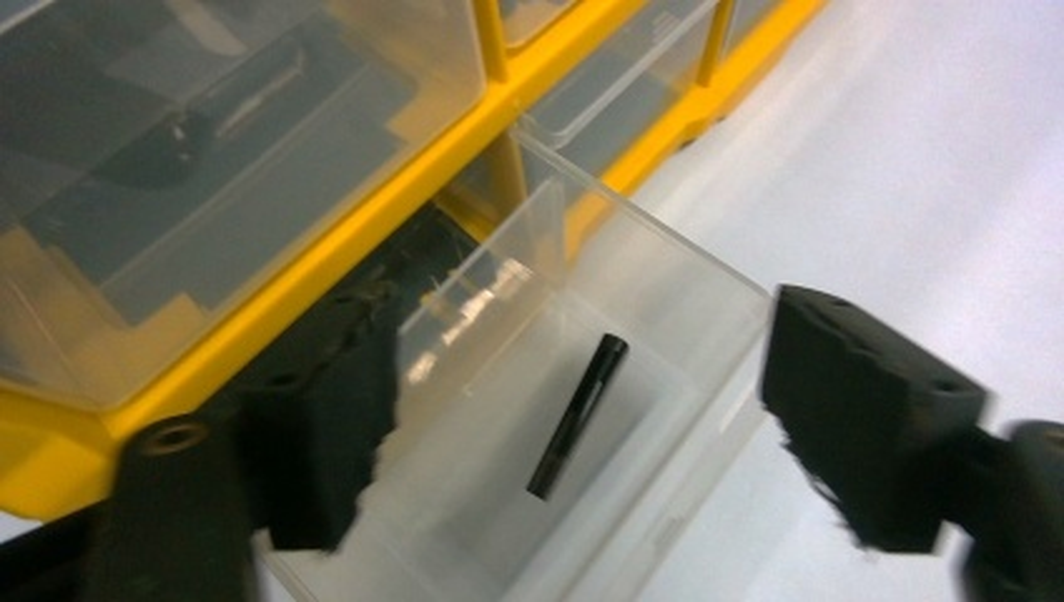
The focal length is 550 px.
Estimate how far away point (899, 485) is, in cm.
7.0
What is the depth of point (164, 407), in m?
0.11
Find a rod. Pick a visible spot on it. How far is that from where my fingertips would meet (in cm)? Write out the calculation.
Where the fingertips would meet: at (578, 337), depth ≈ 11.4 cm
Rod: at (578, 415), depth ≈ 18.2 cm
Forward = object depth − fingertip depth = 18.2 − 11.4 = 6.8 cm
Right of the fingertips ≈ 0.6 cm
Down from the fingertips ≈ 3.0 cm
Distance = √(forward² + right² + down²) = √(6.8² + 0.6² + 3.0²) = 7.5 cm
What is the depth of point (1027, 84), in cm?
27.2
